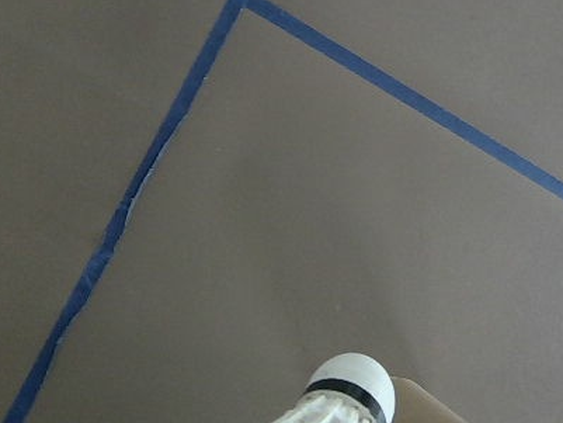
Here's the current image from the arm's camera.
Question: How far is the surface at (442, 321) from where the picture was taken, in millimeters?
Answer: 423 millimeters

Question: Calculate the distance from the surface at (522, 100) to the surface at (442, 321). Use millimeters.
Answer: 154 millimeters

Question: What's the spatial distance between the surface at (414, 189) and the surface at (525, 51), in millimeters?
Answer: 119 millimeters

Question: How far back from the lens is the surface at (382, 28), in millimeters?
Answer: 399 millimeters

